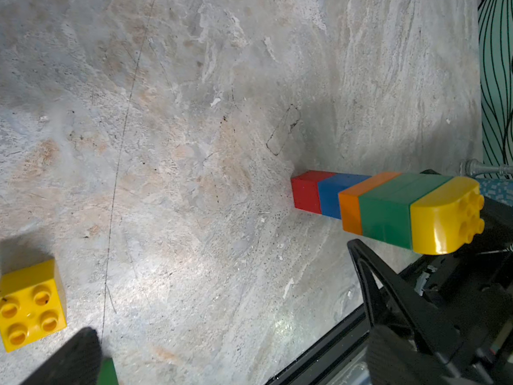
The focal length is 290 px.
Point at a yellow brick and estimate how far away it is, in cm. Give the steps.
Position in the image: (28, 297)
Edge pixels: (18, 270), (41, 338)
Size in the image = sqrt((41 - 18)^2 + (338 - 270)^2) = 72 px
Actual size ≈ 4.3 cm
Depth = focal length * actual size / size in the image = 290 * 4.3 / 72 = 17.3 cm
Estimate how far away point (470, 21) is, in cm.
50.0
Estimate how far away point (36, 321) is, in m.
0.175
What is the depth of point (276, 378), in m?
0.329
